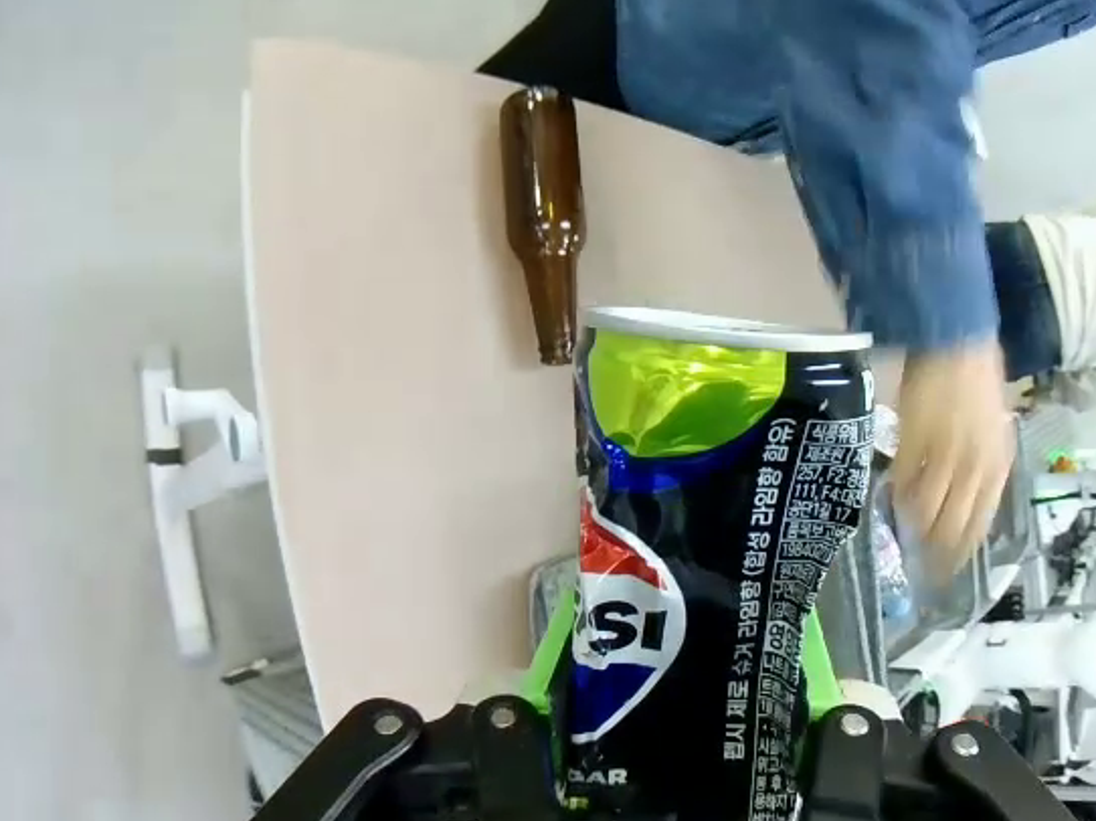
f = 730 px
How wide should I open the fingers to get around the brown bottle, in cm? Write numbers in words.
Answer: Six centimetres
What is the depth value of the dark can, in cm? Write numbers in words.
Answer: Eleven centimetres
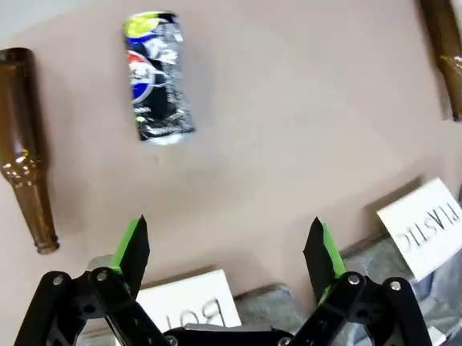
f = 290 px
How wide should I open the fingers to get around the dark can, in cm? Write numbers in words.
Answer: Five centimetres
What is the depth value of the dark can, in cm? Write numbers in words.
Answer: Twenty-four centimetres
